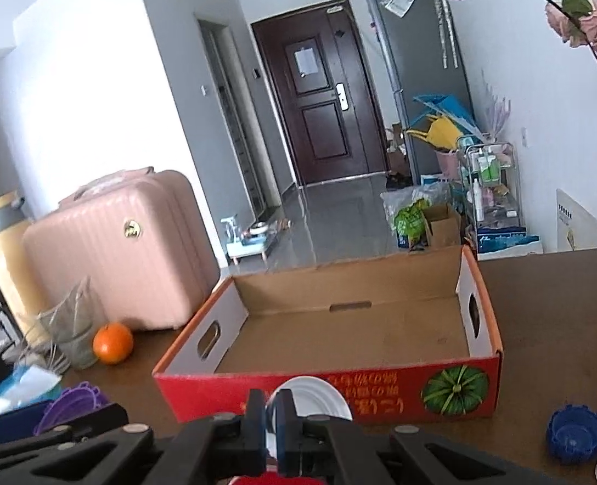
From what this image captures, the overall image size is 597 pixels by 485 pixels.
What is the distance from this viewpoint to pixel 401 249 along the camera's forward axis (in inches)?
102.76

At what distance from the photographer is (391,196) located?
2.763m

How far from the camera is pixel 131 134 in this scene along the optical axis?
2.772 m

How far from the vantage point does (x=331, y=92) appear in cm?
449.3

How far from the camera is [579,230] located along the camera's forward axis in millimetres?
1097

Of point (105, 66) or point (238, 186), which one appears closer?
point (105, 66)

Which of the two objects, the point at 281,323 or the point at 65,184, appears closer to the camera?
the point at 281,323

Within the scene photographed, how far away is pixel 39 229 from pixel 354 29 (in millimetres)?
4439

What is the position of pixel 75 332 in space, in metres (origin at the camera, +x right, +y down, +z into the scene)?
(-0.356, 0.135, 0.572)

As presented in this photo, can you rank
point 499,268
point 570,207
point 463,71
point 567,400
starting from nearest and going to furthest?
point 567,400 < point 499,268 < point 570,207 < point 463,71

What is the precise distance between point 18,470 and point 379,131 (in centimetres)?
477.6

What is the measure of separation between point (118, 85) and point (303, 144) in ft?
8.324

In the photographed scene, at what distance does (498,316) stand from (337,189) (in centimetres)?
413.6

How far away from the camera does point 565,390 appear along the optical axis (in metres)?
0.304

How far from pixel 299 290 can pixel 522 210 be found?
66.44 inches

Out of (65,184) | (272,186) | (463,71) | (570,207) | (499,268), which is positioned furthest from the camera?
(272,186)

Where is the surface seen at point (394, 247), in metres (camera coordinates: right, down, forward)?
(0.643, 0.025, 2.691)

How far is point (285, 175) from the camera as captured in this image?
15.349ft

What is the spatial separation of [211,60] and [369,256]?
7.624 feet

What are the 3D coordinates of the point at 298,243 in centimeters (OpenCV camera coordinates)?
(-0.2, 1.1, 320.5)

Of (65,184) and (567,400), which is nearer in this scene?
(567,400)

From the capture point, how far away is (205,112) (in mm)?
3102

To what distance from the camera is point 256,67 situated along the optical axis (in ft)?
14.305
